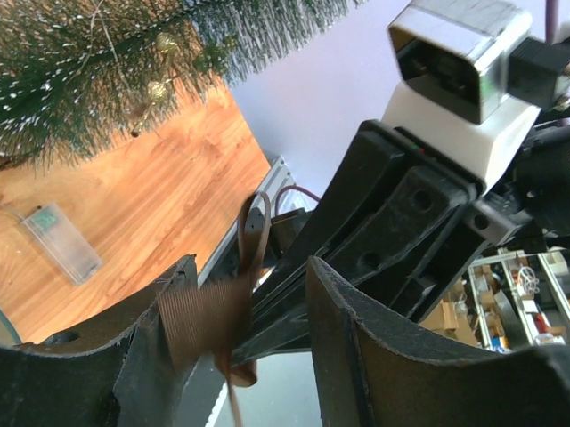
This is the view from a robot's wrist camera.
If the tree @ x=56, y=71 were mistakenly moved to exactly where the brown ribbon bow @ x=206, y=313 is, would it shift to the right or left?
=> right
Is the claim 'the tree @ x=56, y=71 is nearer the camera than the brown ribbon bow @ x=206, y=313' true?
=> no
Would nudging the brown ribbon bow @ x=206, y=313 rightward in the camera's view give it more room from the tree @ x=56, y=71?
=> yes
With only the camera's flash lighting them and equally reflective surfaces, which should I tell someone will look brighter, the tree @ x=56, y=71 or the brown ribbon bow @ x=206, y=313?
=> the brown ribbon bow
